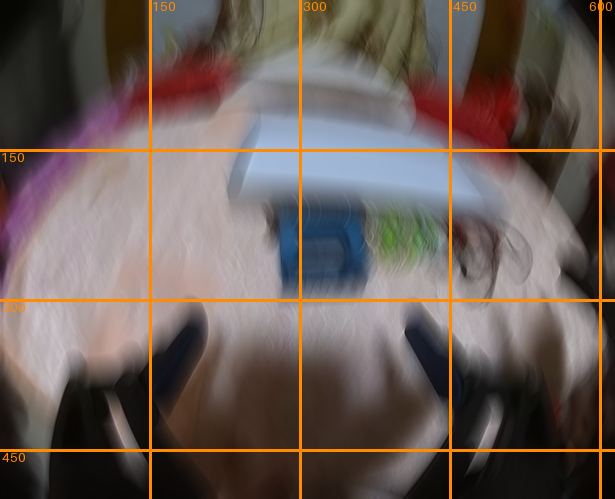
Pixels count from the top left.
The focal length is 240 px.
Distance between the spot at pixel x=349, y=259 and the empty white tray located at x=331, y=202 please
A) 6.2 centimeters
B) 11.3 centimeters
A)

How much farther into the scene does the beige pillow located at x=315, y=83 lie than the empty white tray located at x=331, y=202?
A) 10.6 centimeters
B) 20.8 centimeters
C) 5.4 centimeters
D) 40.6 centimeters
B)

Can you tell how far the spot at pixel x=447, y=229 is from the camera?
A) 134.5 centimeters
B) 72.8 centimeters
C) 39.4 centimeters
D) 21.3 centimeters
D)

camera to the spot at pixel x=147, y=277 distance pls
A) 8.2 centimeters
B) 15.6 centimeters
B)

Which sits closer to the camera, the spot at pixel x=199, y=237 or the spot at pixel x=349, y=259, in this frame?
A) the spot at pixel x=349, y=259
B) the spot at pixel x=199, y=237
A)

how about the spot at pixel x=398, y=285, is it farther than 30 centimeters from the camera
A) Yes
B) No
B)

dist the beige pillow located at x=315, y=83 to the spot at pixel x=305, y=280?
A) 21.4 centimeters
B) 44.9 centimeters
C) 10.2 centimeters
B)

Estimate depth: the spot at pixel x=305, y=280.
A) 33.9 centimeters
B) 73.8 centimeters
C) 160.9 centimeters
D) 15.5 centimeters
D)

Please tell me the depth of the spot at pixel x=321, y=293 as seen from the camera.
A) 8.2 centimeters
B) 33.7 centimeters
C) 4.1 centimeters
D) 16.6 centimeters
D)

